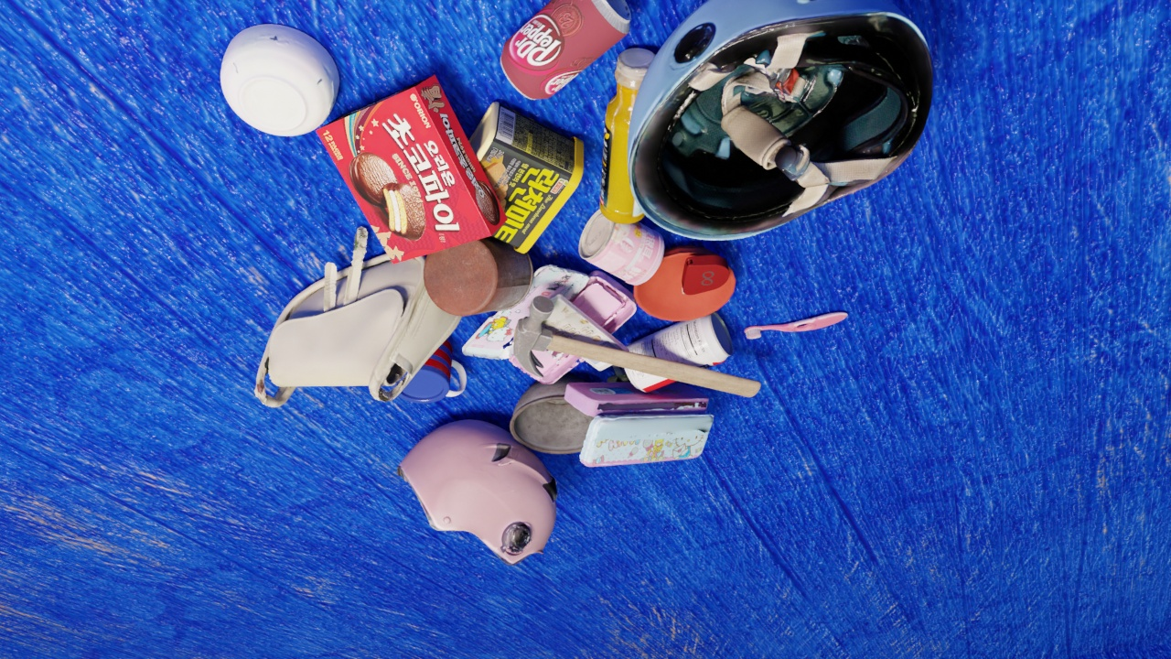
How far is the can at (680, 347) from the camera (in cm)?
110.3
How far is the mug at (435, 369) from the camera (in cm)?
111.2
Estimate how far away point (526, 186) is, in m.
0.83
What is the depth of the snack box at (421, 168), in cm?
82.4
